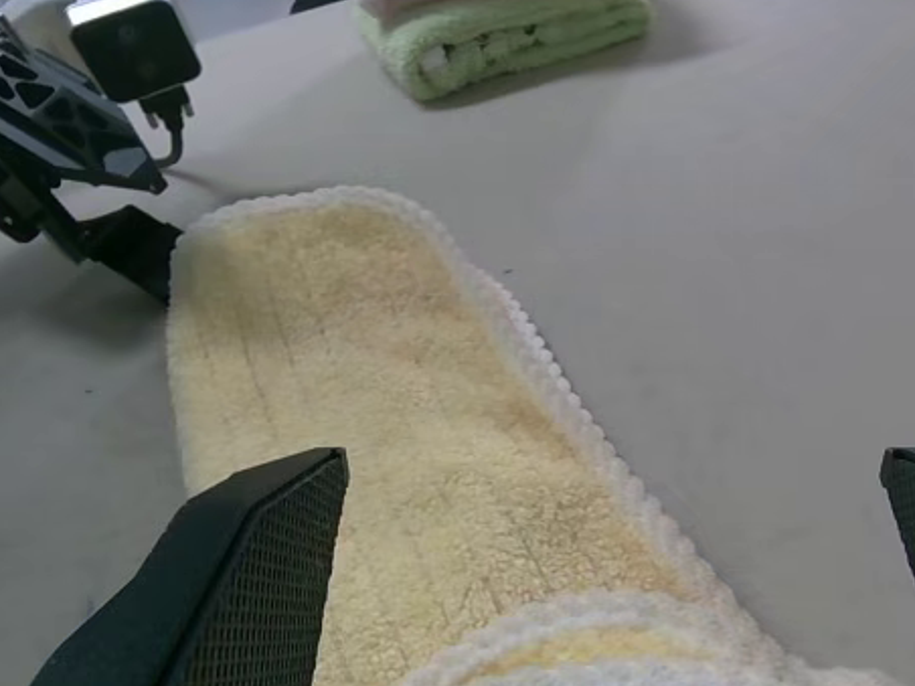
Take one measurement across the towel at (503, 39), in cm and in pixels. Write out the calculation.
Physical size: about 15.9 cm
Edges: (379, 56), (648, 20)
Size in the image = sqrt((648 - 379)^2 + (56 - 20)^2) = 271 px
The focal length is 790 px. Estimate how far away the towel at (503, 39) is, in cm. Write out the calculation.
Depth = focal length * physical size / size in the image = 790 * 15.9 / 271 = 46.4 cm
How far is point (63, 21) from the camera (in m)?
0.310
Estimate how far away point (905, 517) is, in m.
0.098
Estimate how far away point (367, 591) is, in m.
0.200
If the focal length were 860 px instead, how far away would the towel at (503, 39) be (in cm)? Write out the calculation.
Depth = focal length * physical size / size in the image = 860 * 15.9 / 271 = 50.5 cm
